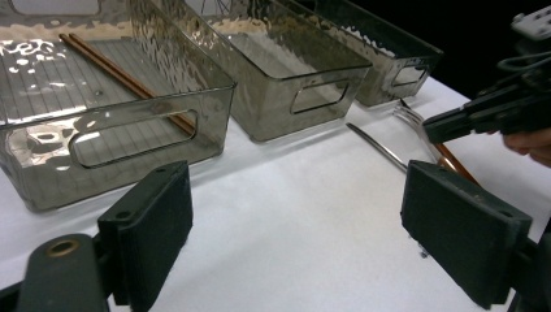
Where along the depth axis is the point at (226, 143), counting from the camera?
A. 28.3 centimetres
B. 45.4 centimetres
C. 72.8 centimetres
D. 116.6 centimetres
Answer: A
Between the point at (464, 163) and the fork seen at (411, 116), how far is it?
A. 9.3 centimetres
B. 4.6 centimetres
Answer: A
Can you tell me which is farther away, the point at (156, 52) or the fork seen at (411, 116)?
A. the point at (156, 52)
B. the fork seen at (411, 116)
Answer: B
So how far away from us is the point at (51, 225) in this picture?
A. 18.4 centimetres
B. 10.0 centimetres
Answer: A
